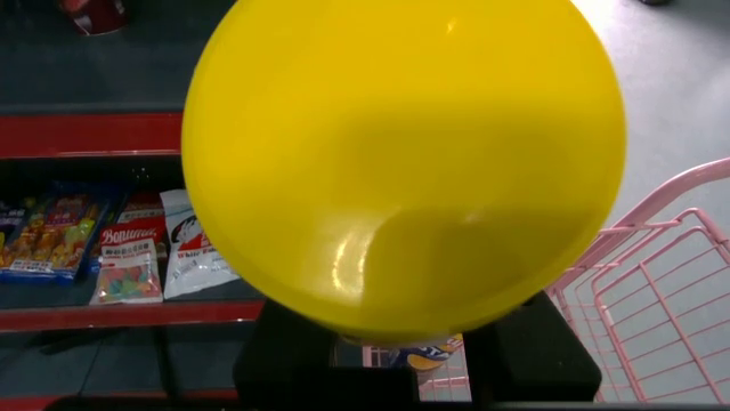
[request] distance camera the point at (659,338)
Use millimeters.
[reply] 1171 mm
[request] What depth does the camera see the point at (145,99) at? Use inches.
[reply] 14 in
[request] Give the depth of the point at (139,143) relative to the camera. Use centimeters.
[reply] 36 cm
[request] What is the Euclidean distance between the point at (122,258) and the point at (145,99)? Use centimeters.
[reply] 46 cm
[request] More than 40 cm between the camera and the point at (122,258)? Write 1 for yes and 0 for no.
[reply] 1
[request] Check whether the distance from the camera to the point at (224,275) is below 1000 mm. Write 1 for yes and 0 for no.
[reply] 1
